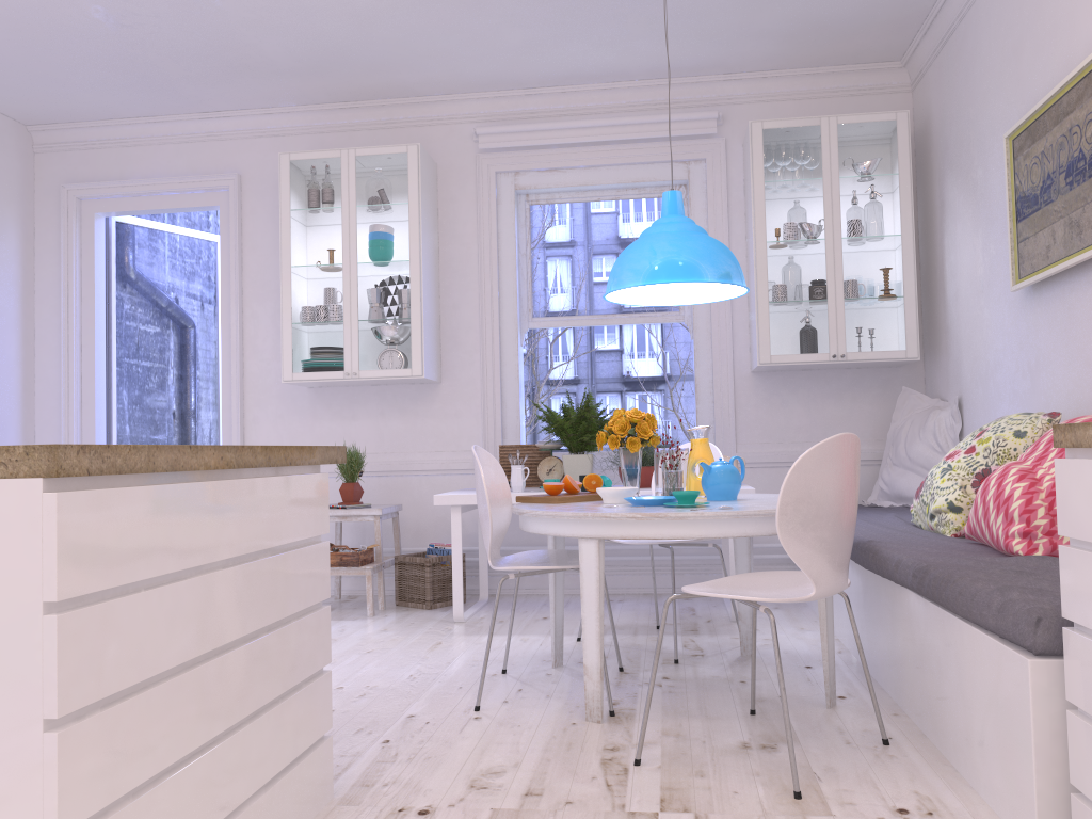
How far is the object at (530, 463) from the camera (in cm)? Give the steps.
Edge pixels: (498, 454), (551, 454)
Actual size ≈ 29.1 cm
Apparent size = 551 - 498 = 53 px
Focal length ≈ 950 px
Depth = focal length * actual size / apparent size = 950 * 29.1 / 53 = 521.6 cm
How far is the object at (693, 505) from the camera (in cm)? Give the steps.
Edge pixels: (664, 505), (709, 504)
Actual size ≈ 14.3 cm
Apparent size = sqrt((709 - 664)^2 + (505 - 504)^2) = 45 px
Depth = focal length * actual size / apparent size = 950 * 14.3 / 45 = 301.9 cm
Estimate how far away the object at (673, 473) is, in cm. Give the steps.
Edge pixels: (676, 446), (670, 495)
Actual size ≈ 18.5 cm
Apparent size = sqrt((676 - 670)^2 + (495 - 446)^2) = 49 px
Depth = focal length * actual size / apparent size = 950 * 18.5 / 49 = 358.7 cm
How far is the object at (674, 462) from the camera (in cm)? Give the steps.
Edge pixels: (672, 423), (663, 495)
Actual size ≈ 25.3 cm
Apparent size = sqrt((672 - 663)^2 + (495 - 423)^2) = 73 px
Depth = focal length * actual size / apparent size = 950 * 25.3 / 73 = 329.2 cm
